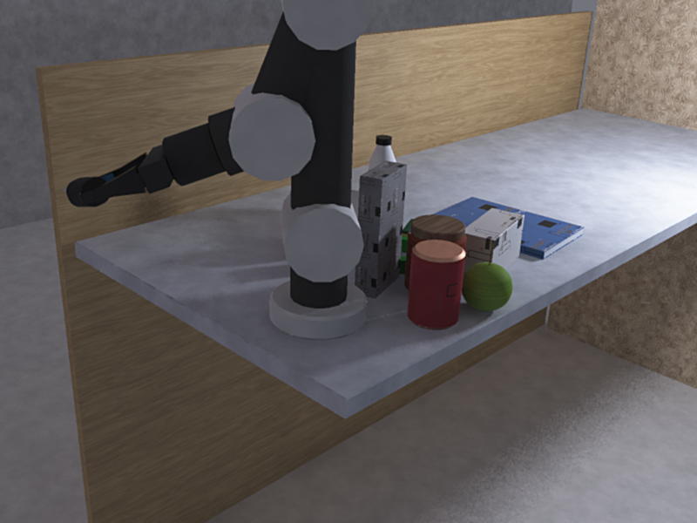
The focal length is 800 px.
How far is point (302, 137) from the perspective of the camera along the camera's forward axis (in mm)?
975

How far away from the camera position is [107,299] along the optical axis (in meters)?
1.485

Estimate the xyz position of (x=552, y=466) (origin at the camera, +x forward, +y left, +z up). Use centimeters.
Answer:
(211.6, -54.1, -54.4)

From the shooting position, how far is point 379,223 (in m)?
1.158

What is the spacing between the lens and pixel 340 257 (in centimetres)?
104.7

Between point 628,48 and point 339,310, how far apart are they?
168.6 cm

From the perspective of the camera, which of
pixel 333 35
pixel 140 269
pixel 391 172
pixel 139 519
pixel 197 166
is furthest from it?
pixel 139 519

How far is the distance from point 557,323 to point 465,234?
1.660m

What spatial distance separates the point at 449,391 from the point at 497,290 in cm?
133.8

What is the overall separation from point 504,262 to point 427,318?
0.856ft

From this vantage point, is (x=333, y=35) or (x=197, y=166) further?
(x=197, y=166)

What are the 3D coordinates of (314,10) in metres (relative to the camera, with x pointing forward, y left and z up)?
(0.919, 0.039, 0.289)

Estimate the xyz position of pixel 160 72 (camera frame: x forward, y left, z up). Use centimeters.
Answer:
(141.9, 33.4, 33.5)

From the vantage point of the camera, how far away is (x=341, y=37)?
935mm

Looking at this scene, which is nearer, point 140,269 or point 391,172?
point 391,172

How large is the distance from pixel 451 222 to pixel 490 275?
4.41 inches

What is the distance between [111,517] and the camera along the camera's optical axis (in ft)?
5.438

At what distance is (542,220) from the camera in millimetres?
1512

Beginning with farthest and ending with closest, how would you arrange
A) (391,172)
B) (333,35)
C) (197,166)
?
1. (391,172)
2. (197,166)
3. (333,35)

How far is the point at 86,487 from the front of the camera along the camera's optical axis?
1.597 metres

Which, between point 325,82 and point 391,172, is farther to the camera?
point 391,172

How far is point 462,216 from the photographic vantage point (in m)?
1.512

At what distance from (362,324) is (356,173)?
2.385ft
